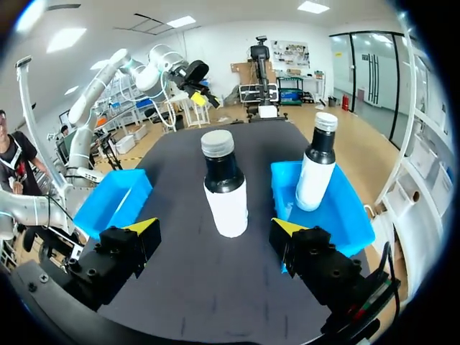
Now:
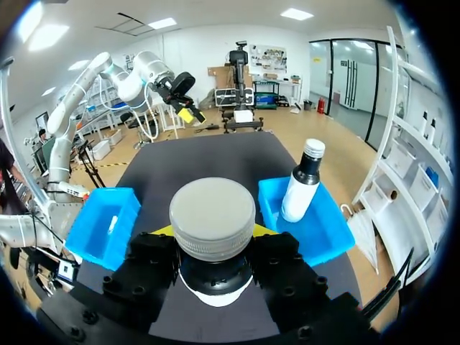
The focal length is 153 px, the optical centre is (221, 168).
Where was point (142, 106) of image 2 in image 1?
[159, 95]
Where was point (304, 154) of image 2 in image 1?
[315, 128]
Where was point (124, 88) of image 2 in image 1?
[142, 80]
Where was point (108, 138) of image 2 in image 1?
[132, 133]
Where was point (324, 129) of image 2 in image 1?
[349, 126]
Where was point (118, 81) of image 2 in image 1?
[137, 74]
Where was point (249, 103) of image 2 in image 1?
[273, 98]
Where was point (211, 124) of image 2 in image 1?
[236, 120]
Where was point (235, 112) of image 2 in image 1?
[259, 107]
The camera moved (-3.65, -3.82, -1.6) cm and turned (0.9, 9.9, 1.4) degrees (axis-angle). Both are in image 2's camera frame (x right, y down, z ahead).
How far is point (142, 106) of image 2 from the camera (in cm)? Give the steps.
Same point in image 1: (159, 95)
Lens distortion: too large to triangulate
Estimated depth ≈ 50.6 cm
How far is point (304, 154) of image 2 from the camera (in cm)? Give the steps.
Same point in image 1: (315, 128)
Lens distortion: too large to triangulate
Estimated depth ≈ 24.8 cm
